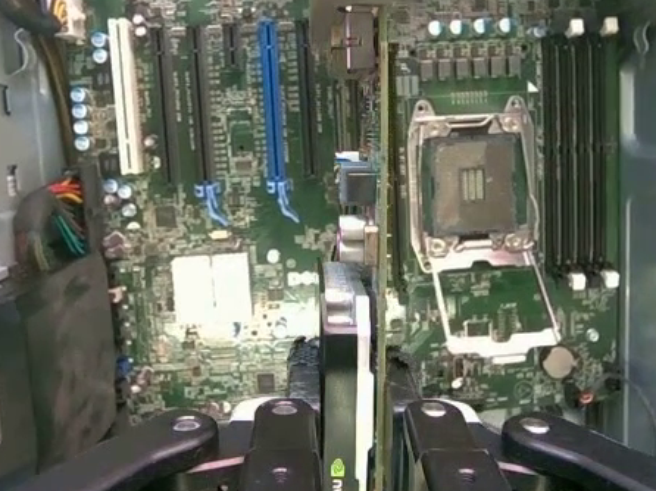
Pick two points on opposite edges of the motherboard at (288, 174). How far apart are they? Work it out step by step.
Actual size ~ 30.4 cm
Opposite edges: (104, 193), (616, 141)
Size in pixels = sqrt((616 - 104)**2 + (193 - 141)**2) = 515 px
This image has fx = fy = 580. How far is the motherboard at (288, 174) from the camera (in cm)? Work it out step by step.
Distance = focal length * actual size / size in pixels = 580 * 30.4 / 515 = 34.2 cm
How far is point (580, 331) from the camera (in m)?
0.359
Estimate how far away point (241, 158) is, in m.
0.339
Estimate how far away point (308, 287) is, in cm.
34.9
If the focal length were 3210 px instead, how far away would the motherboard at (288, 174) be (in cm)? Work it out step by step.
Distance = focal length * actual size / size in pixels = 3210 * 30.4 / 515 = 189.5 cm
